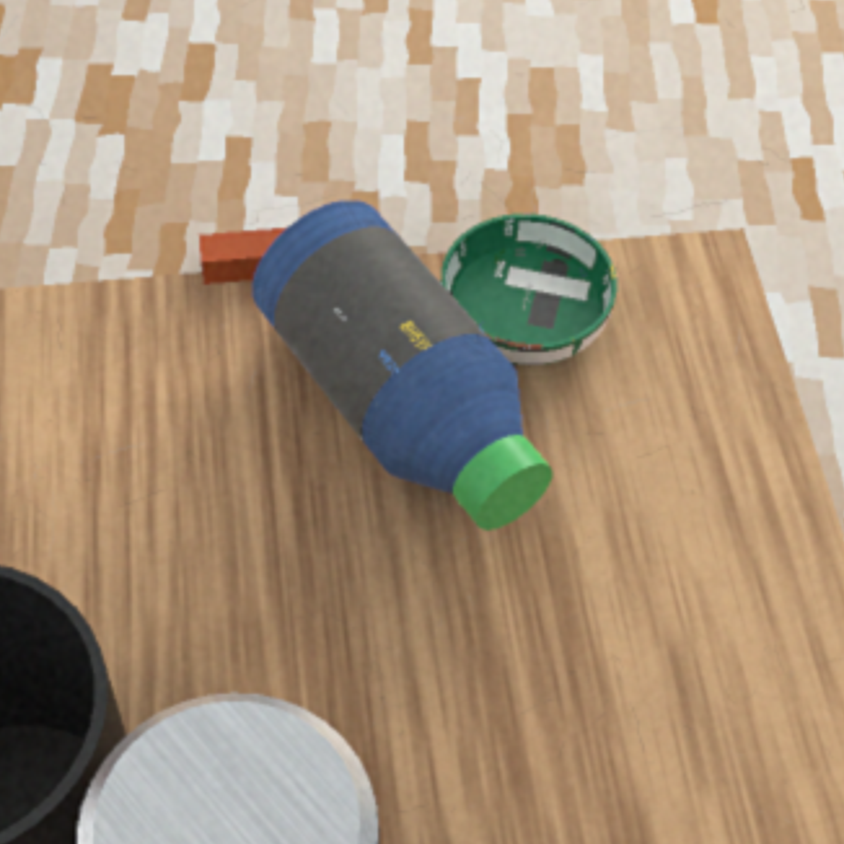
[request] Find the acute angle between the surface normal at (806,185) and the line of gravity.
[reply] 0 deg.
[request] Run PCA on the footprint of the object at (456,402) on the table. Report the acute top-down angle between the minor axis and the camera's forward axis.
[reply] 56 deg.
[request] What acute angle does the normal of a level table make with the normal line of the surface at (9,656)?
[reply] 90 deg.
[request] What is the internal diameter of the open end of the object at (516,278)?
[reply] 2.4 inches.
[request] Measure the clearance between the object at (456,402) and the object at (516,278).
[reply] 0.2 inches.
